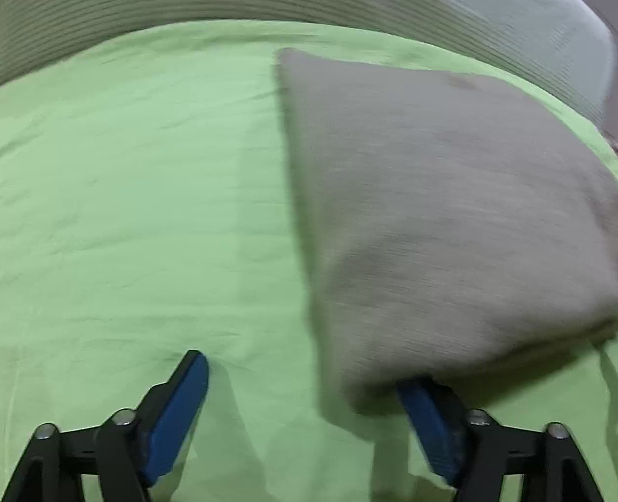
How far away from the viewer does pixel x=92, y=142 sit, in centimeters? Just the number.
18.9
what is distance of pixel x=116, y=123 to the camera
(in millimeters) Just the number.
204
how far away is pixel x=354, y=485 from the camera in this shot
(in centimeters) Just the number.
8.7
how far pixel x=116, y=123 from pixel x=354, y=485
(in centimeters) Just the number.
28.9
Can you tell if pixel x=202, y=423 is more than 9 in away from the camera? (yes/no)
no
